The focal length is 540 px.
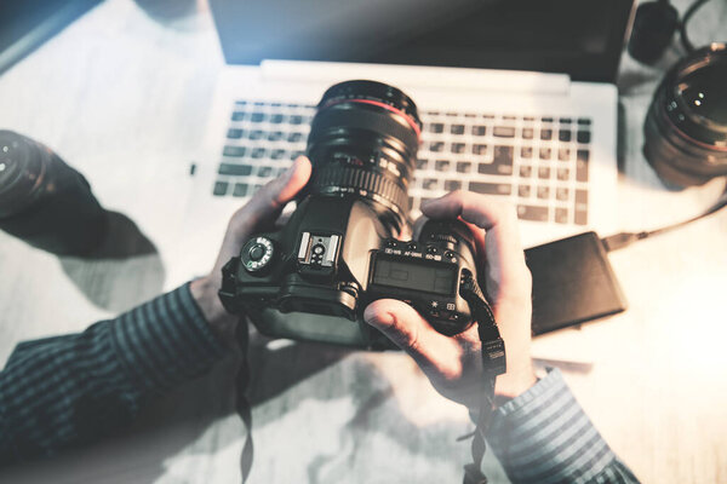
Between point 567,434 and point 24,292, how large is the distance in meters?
0.60

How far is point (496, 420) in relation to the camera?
0.50 m

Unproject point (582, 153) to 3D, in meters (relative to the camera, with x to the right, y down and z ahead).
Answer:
(0.23, -0.09, 0.56)

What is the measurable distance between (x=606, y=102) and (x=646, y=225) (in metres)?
0.14

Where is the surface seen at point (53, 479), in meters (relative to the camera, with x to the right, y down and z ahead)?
(-0.32, 0.24, 0.55)

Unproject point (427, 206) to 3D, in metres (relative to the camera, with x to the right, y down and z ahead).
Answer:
(0.06, -0.03, 0.49)

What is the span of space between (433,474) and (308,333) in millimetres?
182

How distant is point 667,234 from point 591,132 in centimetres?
13

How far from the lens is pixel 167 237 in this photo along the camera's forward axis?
2.07 feet

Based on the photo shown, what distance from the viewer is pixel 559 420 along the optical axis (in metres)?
0.49

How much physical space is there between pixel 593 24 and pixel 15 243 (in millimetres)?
700

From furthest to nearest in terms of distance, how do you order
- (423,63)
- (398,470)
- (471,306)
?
(423,63)
(398,470)
(471,306)

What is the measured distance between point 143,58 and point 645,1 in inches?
25.4

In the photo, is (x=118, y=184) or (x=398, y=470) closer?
(x=398, y=470)

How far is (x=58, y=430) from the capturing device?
0.55 meters

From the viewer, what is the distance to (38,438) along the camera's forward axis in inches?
21.7

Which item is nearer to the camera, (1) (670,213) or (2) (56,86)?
(1) (670,213)

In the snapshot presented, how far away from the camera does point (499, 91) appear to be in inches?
23.7

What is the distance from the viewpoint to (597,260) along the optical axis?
53cm

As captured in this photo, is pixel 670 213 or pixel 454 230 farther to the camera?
pixel 670 213

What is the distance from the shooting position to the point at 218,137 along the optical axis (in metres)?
0.62

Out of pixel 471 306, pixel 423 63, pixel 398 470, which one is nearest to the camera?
pixel 471 306

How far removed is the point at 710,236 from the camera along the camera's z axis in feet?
1.84
